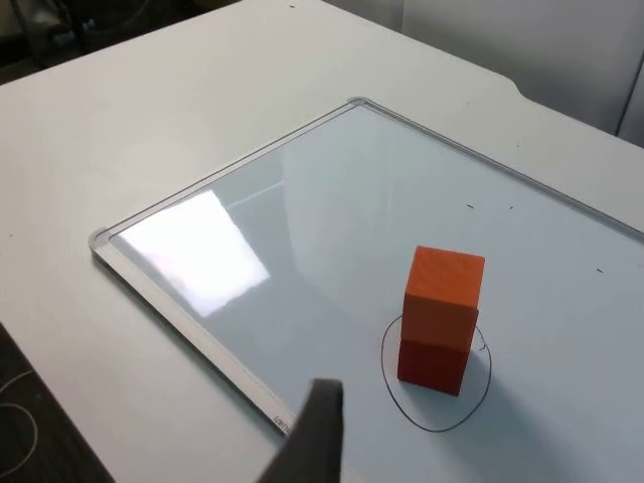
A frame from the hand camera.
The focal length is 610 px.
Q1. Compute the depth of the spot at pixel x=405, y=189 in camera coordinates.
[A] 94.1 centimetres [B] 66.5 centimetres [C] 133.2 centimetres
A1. [B] 66.5 centimetres

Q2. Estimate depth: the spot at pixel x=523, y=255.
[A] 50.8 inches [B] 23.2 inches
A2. [B] 23.2 inches

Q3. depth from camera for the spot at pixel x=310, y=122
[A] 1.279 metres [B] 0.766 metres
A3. [B] 0.766 metres

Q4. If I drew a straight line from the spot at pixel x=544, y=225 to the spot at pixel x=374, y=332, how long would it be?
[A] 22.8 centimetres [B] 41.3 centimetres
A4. [A] 22.8 centimetres

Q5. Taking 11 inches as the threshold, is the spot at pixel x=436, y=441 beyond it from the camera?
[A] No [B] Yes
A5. [B] Yes

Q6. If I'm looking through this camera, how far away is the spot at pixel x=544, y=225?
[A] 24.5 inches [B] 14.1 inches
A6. [A] 24.5 inches

